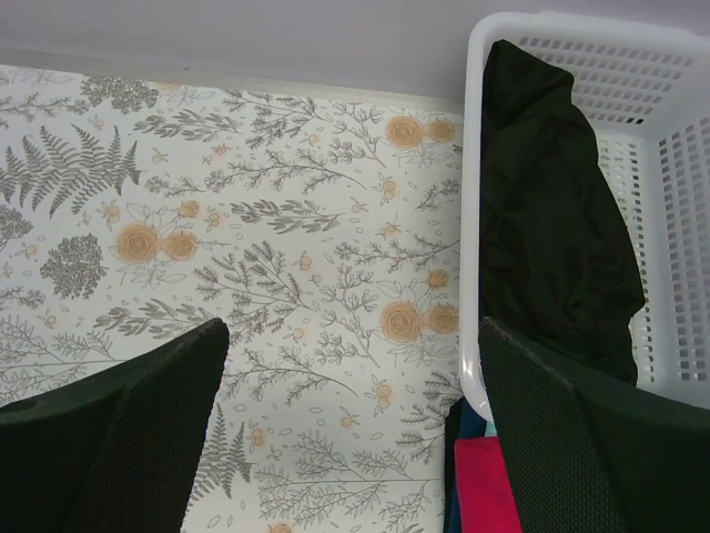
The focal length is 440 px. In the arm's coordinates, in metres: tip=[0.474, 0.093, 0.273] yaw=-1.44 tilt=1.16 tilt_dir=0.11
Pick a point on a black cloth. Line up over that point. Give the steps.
Black cloth: pixel (560, 280)
Spot straight below the gripper: (338, 374)
Gap right in the picture: about 0.197 m
Gap up in the picture: about 0.081 m
Picture right, in the arm's axes = (cos(yaw), sin(yaw)) = (cos(-1.44), sin(-1.44)) = (0.130, -0.991)
Picture up, in the arm's axes = (-sin(yaw), cos(yaw)) = (0.991, 0.130)
Move = gap right * picture right + gap up * picture up = 0.197 * (0.130, -0.991) + 0.081 * (0.991, 0.130) = (0.106, -0.185) m
Target = tip + move = (0.474, 0.093) + (0.106, -0.185) = (0.580, -0.092) m
Length of the move = sqrt(0.106^2 + (-0.185)^2) = 0.213 m
Lined up already (within 0.02 m)? 0.213 >= 0.02, so no
